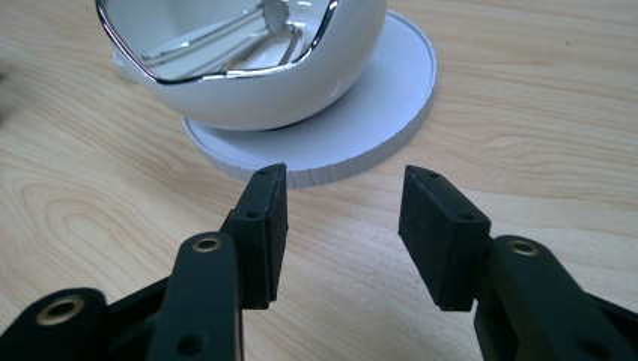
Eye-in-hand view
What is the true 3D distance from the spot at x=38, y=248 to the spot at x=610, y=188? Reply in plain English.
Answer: 0.300 m or so.
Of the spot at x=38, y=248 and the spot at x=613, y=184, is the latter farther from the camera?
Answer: no
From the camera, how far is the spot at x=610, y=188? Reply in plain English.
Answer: That's 0.152 m.
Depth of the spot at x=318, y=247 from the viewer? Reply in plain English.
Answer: Roughly 0.158 m from the viewpoint.
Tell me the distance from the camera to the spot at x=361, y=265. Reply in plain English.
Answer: Roughly 0.150 m.
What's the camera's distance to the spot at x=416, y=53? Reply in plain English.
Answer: That's 0.208 m.
